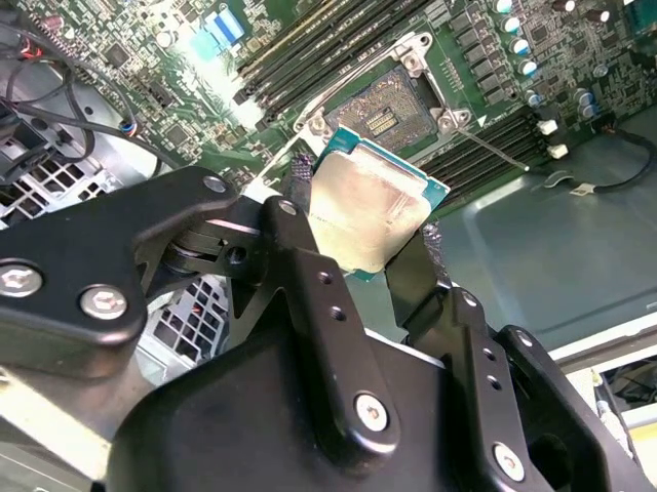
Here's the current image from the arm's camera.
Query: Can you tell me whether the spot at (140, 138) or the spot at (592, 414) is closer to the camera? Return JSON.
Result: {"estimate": "spot at (592, 414)"}
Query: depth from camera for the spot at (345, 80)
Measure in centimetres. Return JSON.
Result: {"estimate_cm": 25.5}
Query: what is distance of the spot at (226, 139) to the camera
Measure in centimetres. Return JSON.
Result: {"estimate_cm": 28.1}
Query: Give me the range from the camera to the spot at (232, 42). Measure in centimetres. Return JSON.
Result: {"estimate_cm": 24.4}
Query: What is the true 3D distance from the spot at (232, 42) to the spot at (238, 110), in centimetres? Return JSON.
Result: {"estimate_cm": 4.2}
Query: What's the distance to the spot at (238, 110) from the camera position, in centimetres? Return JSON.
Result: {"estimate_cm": 27.0}
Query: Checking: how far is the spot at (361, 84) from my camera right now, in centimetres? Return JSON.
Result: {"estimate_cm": 25.7}
